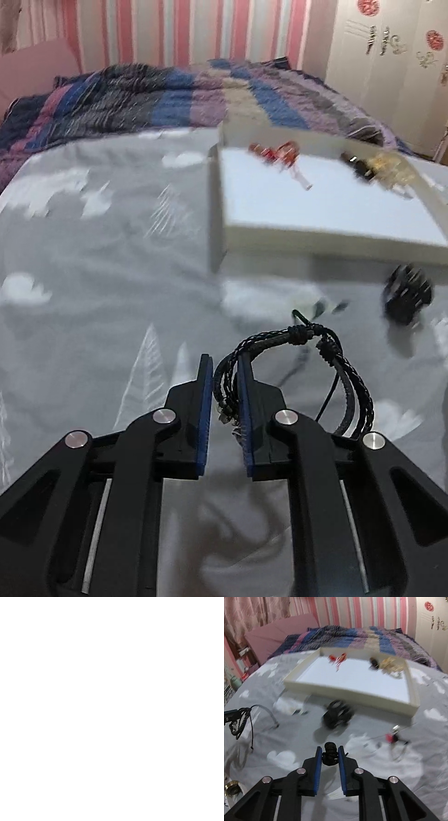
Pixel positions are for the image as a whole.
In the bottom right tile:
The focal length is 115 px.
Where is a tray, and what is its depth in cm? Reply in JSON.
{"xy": [348, 690], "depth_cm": 21.9}
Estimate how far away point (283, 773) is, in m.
0.170
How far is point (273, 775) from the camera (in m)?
0.168
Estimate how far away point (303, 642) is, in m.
1.329
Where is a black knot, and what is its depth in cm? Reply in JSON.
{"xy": [330, 754], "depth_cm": 11.8}
